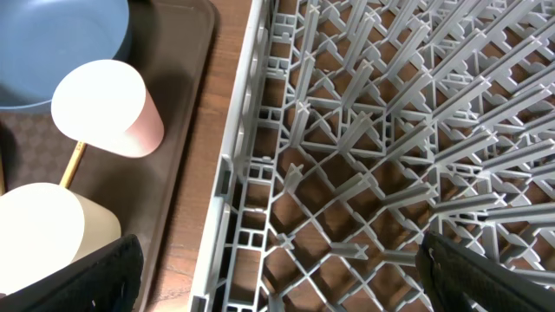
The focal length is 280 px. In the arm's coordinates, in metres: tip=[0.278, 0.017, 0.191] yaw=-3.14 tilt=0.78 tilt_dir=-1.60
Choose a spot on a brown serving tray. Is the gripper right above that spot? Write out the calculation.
Brown serving tray: pixel (130, 185)
Where the gripper would land: (269, 257)
Error right in the image ≈ -0.149 m
Error up in the image ≈ 0.070 m
Image right, in the arm's axes = (cos(yaw), sin(yaw)) = (cos(-3.14), sin(-3.14)) = (-1.000, -0.002)
Image up, in the arm's axes = (-sin(yaw), cos(yaw)) = (0.002, -1.000)
Move = error right · image right + error up · image up = -0.149 · (-1.000, -0.002) + 0.070 · (0.002, -1.000) = (0.149, -0.070) m
New position = tip + move = (0.278, 0.017) + (0.149, -0.070) = (0.427, -0.053) m
Length of the move = √(0.149² + (-0.070)²) = 0.165 m
Lined up (within 0.02 m)? 0.165 ≥ 0.02, so no
